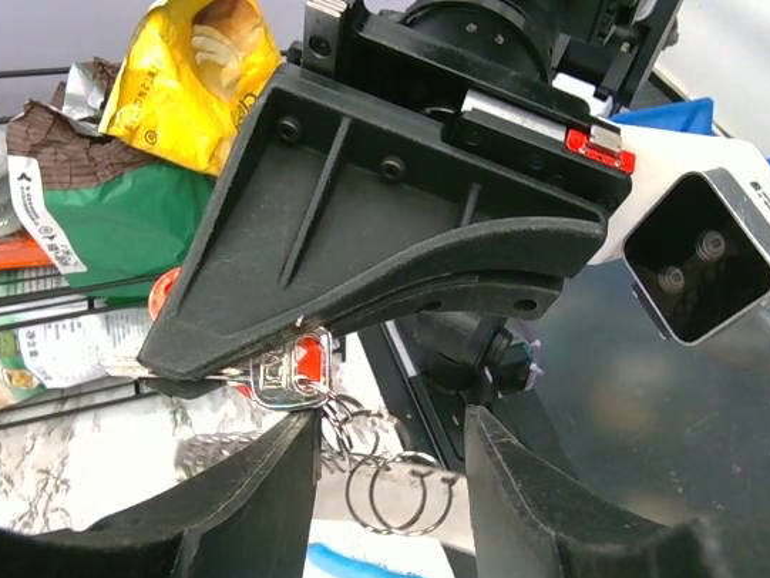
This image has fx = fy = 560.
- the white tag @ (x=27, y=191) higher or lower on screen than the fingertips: higher
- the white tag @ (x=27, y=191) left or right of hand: left
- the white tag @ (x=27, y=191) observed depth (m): 0.361
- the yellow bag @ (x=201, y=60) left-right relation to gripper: left
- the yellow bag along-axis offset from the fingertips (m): 0.337
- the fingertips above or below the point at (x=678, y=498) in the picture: above
